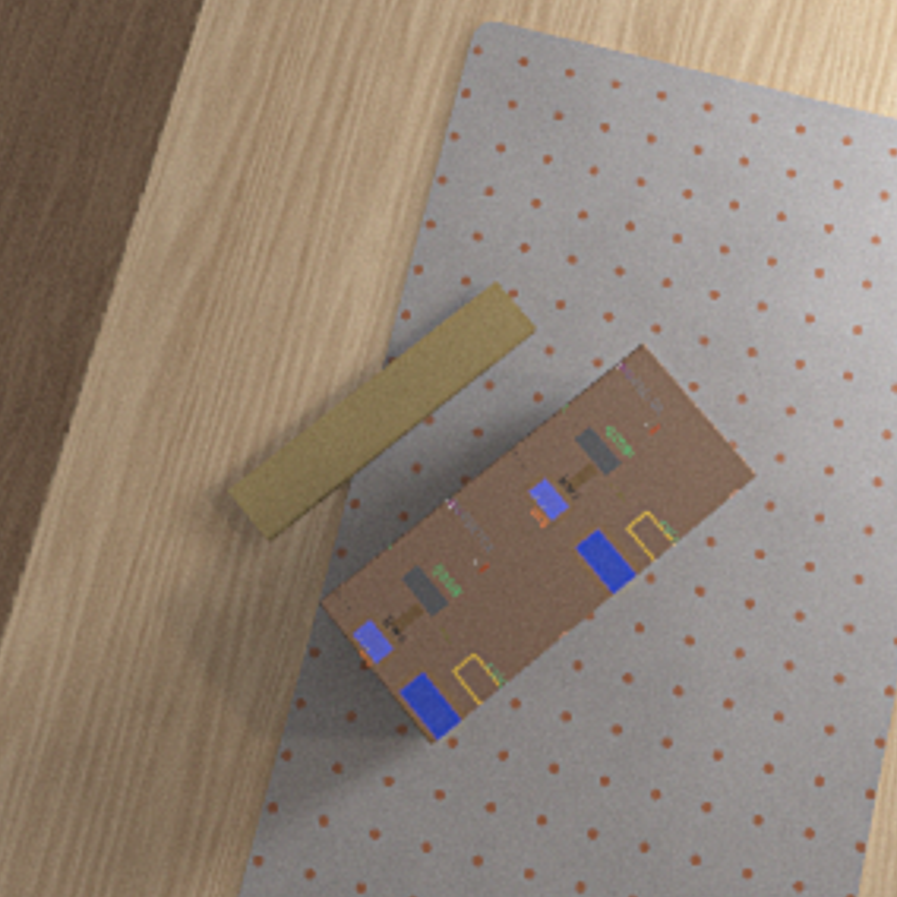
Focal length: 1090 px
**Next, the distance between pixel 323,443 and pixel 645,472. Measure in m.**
0.13 m

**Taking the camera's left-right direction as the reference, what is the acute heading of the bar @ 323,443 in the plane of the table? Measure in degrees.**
39°

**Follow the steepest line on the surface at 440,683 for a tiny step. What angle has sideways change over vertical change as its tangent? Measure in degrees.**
90°

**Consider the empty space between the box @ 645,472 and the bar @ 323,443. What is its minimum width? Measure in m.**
0.04 m

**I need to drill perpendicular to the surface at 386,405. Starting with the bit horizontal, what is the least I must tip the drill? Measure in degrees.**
90°

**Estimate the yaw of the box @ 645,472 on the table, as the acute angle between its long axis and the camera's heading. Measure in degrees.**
49°

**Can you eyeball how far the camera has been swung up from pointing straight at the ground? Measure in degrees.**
12°

